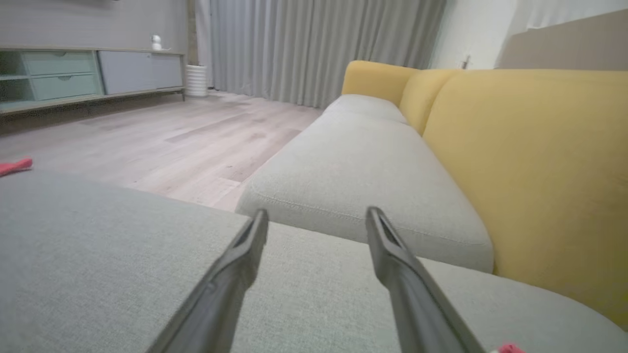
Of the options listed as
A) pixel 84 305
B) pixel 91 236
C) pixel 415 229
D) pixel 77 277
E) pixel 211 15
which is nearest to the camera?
pixel 84 305

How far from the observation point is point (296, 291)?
247 mm

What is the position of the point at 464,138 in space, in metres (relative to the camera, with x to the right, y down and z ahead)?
(0.505, -0.196, 0.804)

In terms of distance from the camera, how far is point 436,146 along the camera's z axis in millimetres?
1065

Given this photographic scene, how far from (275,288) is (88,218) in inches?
10.68

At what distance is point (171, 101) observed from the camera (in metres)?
2.682

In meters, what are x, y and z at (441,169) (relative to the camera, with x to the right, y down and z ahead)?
(0.394, -0.082, 0.746)

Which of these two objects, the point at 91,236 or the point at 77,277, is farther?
the point at 91,236

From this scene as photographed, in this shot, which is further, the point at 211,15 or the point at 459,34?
the point at 211,15

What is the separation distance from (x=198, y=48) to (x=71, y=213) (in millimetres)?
3518

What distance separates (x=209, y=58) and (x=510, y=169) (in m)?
4.095

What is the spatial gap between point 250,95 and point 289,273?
3.919m

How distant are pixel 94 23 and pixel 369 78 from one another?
248.9 cm

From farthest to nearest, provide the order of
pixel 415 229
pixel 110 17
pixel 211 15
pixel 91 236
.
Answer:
pixel 211 15 > pixel 110 17 > pixel 415 229 > pixel 91 236

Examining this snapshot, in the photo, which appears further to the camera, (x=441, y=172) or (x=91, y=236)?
(x=441, y=172)

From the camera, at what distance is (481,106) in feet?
2.435

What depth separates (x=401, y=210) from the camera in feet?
1.619

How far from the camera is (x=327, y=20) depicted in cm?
306.7

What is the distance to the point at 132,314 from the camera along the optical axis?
0.199 m

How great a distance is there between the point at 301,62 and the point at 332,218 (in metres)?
3.454

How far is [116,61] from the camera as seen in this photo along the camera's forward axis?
1.859m

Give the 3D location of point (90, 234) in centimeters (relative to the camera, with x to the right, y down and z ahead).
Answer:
(-26.6, 4.5, 27.7)

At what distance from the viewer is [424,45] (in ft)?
9.745
